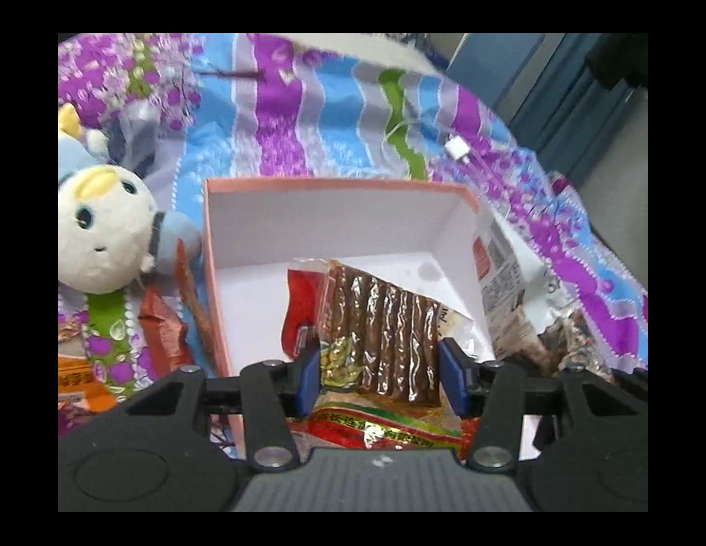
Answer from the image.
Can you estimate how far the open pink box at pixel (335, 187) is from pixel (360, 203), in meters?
Somewhere around 0.040 m.
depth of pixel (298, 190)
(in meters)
Pixel (298, 190) sits about 0.356 m away.
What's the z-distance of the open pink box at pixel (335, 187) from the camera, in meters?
Somewhere near 0.370 m.
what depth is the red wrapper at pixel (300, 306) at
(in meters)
It's about 0.156 m away.
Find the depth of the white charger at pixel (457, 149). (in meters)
Depth: 0.730 m.
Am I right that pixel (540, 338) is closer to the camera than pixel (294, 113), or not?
Yes
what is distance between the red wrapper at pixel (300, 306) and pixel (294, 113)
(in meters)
Around 0.515 m.
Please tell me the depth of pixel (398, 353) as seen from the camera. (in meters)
Around 0.145 m.
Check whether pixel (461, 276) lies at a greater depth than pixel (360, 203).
Yes
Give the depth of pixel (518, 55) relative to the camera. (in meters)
1.307 m or so.
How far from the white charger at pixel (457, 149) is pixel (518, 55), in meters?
Just about 1.027 m.
